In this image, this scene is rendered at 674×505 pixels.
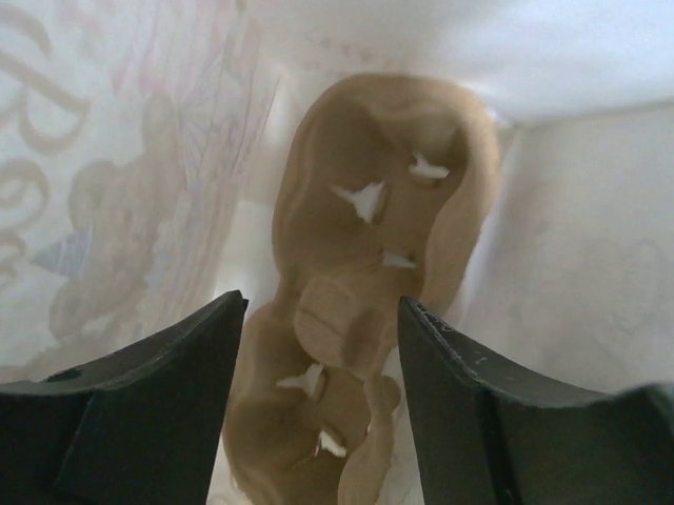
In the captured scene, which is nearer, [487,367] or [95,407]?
[95,407]

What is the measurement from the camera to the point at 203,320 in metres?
0.113

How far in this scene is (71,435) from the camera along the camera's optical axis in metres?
0.054

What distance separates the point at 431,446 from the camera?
0.322 ft

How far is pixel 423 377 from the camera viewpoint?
0.106 metres

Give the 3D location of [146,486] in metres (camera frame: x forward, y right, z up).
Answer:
(0.078, -0.036, -0.044)

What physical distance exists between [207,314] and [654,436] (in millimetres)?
105

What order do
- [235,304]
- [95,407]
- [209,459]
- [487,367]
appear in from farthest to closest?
[235,304]
[209,459]
[487,367]
[95,407]

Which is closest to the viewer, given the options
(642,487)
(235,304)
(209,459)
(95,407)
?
(642,487)

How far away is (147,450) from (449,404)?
5.9 cm

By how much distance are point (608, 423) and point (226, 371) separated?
11.0cm

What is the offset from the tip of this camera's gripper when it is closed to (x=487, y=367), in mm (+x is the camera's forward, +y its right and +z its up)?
(-66, 37, -5)

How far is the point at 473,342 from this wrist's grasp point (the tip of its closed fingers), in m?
0.063

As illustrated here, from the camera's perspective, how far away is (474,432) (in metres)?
0.069

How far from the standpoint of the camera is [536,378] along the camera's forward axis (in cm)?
7.9

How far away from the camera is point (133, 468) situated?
0.234 ft

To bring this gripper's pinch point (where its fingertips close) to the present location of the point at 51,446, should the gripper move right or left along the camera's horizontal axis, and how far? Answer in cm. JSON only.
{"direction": "left", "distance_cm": 3.2}

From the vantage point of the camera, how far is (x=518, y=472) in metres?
0.059

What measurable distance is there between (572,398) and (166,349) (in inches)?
3.13

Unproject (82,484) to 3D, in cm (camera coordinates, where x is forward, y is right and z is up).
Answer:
(6.1, -3.8, -3.5)

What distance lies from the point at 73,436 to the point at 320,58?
0.218m

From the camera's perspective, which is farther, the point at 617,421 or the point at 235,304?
the point at 235,304

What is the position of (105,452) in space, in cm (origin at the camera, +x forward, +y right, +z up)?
(6.3, -3.5, -3.0)

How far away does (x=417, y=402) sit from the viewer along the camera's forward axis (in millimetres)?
113

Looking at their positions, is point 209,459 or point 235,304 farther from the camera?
point 235,304

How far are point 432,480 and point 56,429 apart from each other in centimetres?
8.0
